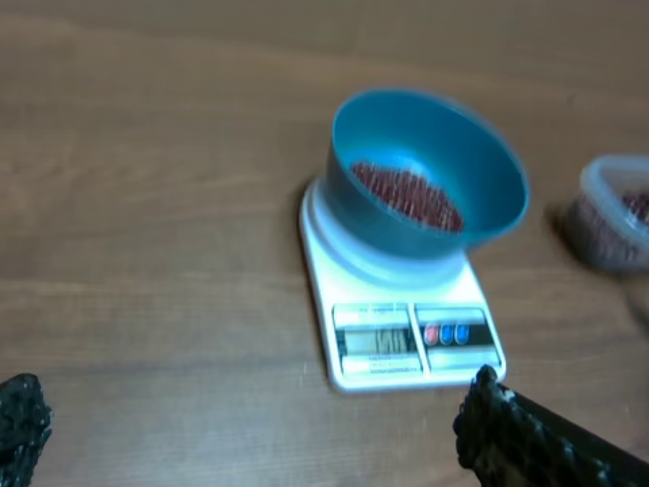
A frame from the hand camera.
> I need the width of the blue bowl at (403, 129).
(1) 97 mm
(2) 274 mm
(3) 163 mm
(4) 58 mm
3
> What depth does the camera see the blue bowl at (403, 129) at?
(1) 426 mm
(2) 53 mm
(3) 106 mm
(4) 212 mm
1
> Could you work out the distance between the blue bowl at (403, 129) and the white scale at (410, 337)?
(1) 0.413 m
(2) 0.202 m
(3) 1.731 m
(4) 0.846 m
2
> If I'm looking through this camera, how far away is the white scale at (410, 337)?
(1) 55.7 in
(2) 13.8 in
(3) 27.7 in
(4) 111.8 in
2
